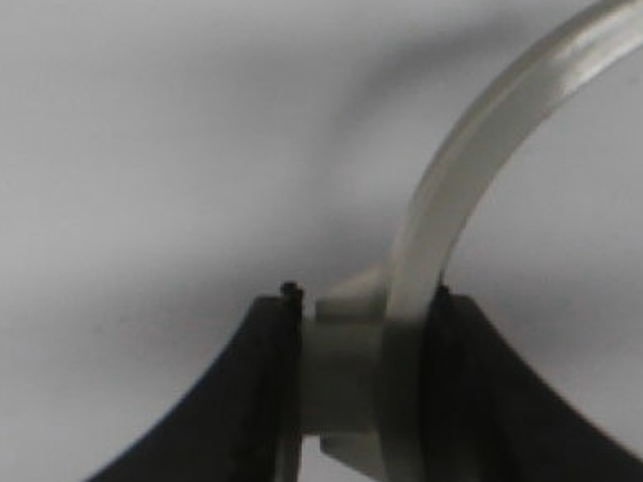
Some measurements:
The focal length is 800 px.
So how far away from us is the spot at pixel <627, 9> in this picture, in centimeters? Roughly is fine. 11 cm
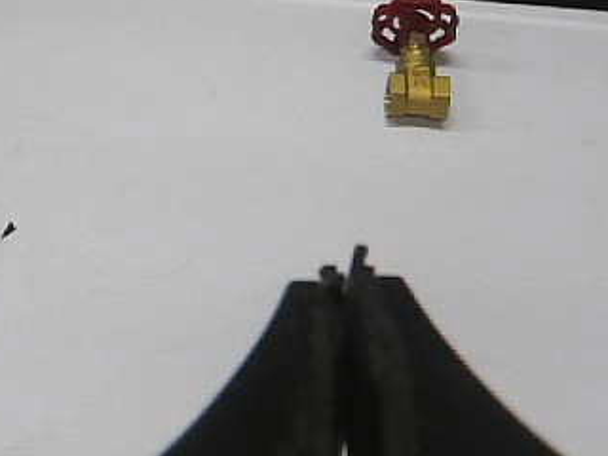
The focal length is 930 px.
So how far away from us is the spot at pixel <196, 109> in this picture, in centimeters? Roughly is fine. 51 cm
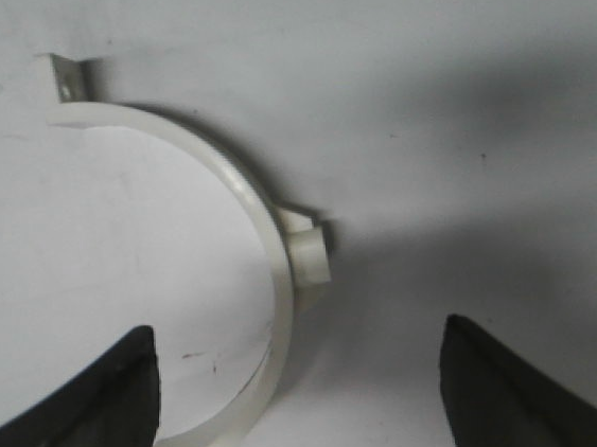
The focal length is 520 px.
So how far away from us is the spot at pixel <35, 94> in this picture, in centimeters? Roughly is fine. 19 cm
